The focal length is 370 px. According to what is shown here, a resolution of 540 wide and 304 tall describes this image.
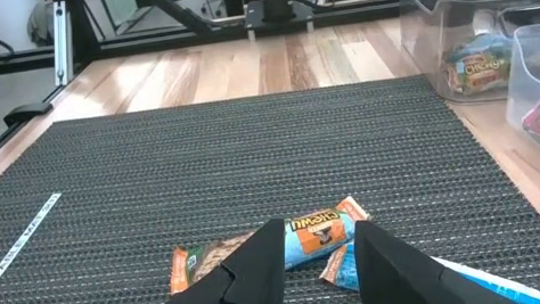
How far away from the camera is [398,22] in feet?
2.185

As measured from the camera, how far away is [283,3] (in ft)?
2.217

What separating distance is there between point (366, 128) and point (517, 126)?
14.0 cm

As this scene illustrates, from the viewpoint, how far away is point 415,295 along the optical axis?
0.065m

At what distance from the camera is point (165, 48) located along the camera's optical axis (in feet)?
2.380

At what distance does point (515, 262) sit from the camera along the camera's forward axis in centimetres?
22.1

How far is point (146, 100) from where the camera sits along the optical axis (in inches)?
20.96

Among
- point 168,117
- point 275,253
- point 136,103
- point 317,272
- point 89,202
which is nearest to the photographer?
point 275,253

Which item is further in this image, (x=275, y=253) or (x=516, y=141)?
(x=516, y=141)

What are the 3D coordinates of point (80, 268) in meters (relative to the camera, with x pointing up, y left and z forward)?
(-0.086, 0.140, 0.276)

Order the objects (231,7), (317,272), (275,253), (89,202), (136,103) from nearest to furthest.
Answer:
1. (275,253)
2. (317,272)
3. (89,202)
4. (136,103)
5. (231,7)

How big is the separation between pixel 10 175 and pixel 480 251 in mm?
455

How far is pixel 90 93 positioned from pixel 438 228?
0.536 meters

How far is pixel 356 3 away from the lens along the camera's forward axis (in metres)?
0.720

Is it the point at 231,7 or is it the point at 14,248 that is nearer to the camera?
the point at 14,248

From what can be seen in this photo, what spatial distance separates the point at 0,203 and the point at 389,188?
0.365m

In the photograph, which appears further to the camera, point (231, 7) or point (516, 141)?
point (231, 7)

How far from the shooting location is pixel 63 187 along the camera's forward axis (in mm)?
374

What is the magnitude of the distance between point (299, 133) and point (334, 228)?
16.5 centimetres

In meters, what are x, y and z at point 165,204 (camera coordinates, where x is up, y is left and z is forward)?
(-0.046, 0.090, 0.325)

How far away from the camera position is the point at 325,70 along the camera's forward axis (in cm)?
52.8

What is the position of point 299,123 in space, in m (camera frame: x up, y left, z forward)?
(0.031, -0.032, 0.408)

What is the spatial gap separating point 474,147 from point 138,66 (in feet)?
1.832
